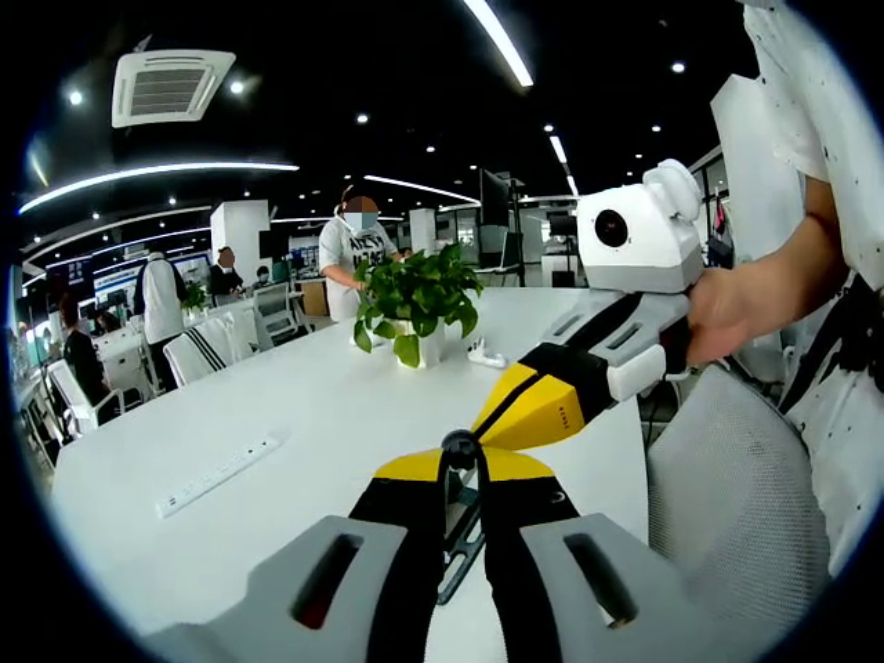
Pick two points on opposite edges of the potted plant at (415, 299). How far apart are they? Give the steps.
Actual size ≈ 26.8 cm
Edge pixels: (407, 258), (428, 365)
Size in pixels = √((428 − 407)² + (365 − 258)²) = 109 px
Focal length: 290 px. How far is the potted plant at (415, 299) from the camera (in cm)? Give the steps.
Depth = focal length × actual size / size in pixels = 290 × 26.8 / 109 = 71.3 cm
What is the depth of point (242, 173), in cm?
332.8
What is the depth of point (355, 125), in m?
2.881
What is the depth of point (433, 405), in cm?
55.5
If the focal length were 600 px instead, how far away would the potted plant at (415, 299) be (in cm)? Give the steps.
Depth = focal length × actual size / size in pixels = 600 × 26.8 / 109 = 147.5 cm
